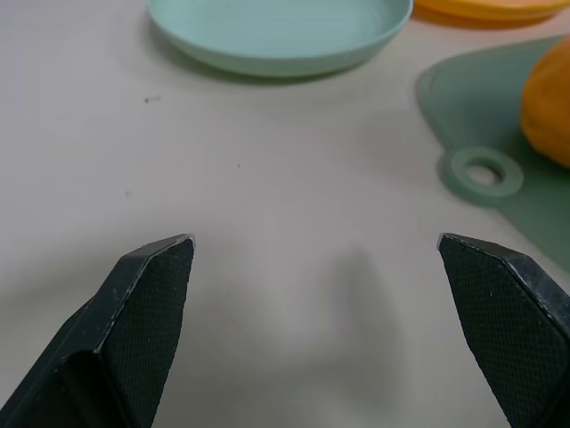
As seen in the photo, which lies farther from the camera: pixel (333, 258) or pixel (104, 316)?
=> pixel (333, 258)
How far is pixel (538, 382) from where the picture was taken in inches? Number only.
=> 2.5
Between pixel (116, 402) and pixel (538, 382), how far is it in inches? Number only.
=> 3.0
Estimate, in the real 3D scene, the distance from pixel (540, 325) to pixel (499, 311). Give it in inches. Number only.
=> 0.5
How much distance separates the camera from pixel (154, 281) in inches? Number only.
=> 3.0
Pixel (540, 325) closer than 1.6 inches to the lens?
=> nope
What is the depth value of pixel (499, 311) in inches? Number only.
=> 2.9
